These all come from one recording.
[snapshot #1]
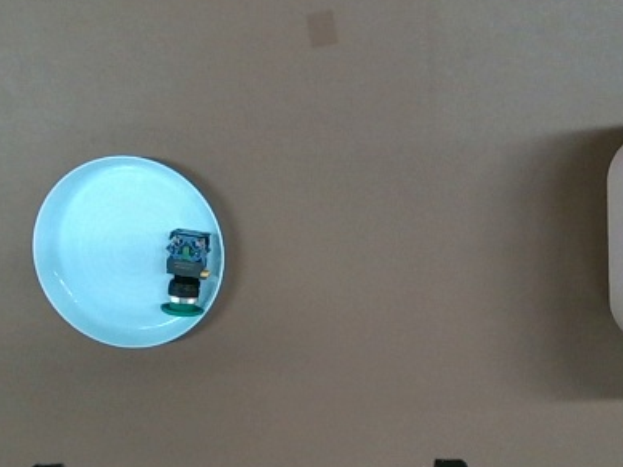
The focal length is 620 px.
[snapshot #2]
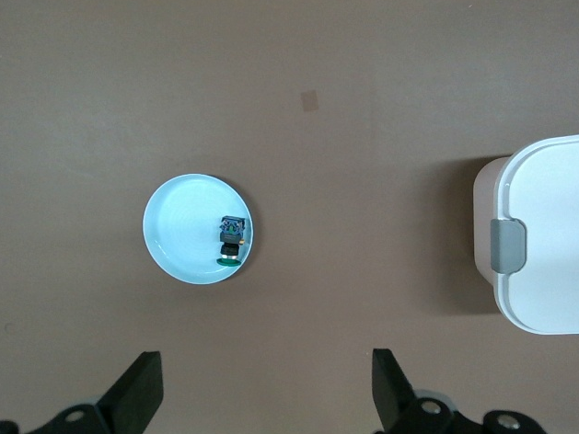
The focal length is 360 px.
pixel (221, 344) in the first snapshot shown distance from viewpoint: 0.61m
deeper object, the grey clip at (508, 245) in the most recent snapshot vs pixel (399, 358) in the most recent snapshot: Pixel (399, 358) in the most recent snapshot
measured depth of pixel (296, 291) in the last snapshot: 0.61m
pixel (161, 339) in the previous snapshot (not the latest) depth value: 0.59m
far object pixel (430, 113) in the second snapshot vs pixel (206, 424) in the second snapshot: Pixel (206, 424) in the second snapshot
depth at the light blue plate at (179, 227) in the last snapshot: 0.61m
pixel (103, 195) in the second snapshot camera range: 0.61m
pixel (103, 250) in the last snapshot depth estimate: 0.63m
